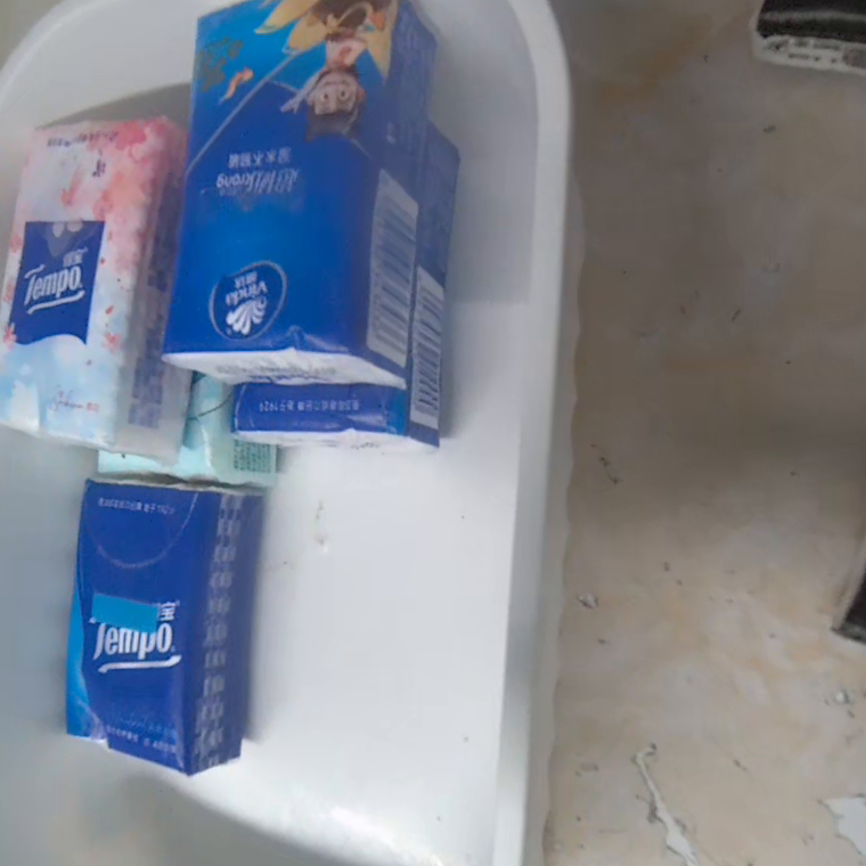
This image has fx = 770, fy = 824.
Q: Range to the pink Tempo pack at (78, 282)? Measure in inches. Leave out the unit.
A: 7.2
Q: How far away does the storage box sit from the point where this was shot? Measure in inches. Leave out the unit.
A: 8.5
Q: For a 5 inches opening, is the dark blue Tempo pack at (162, 626) narrow enough?
A: Yes.
Q: Looking at this photo, what's the depth of the dark blue Tempo pack at (162, 626)? Measure in inches. Leave out the unit.
A: 8.3
